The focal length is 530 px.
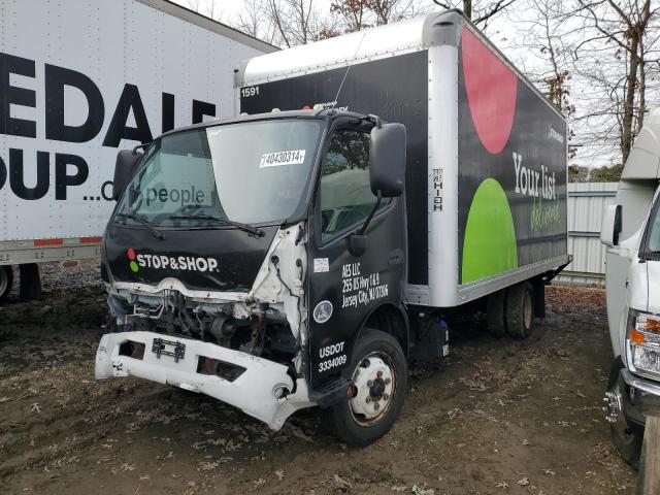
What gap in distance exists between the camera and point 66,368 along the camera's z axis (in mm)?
5531

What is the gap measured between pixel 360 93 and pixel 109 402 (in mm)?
3493

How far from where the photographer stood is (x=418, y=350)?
16.2ft

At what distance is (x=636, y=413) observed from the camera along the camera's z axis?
3.16m

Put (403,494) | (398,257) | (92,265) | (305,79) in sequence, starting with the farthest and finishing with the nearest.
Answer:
(92,265) > (305,79) > (398,257) > (403,494)

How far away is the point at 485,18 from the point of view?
58.3 feet

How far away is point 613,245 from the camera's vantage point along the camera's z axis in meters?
4.58

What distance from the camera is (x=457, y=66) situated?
14.2 ft

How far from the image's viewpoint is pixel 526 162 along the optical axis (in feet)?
21.1

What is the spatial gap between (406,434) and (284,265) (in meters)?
1.87

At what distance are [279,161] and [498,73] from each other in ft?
9.74

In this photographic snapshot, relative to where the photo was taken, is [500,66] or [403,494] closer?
[403,494]

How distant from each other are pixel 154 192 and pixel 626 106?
16.6 m

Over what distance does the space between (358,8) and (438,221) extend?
18.2 metres

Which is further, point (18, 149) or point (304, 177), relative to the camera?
point (18, 149)

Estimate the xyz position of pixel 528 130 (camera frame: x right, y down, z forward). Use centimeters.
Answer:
(242, -142, 648)

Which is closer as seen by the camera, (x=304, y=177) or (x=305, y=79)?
(x=304, y=177)

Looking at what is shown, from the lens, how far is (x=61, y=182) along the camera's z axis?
565 cm

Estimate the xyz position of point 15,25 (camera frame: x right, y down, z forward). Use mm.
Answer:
(-3088, -2186, 5234)

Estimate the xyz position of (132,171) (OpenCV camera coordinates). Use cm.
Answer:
(-161, -62, 435)

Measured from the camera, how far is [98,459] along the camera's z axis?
12.0 feet

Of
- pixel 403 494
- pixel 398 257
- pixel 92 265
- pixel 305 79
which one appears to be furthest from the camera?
pixel 92 265

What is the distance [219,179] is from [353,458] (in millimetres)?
2158
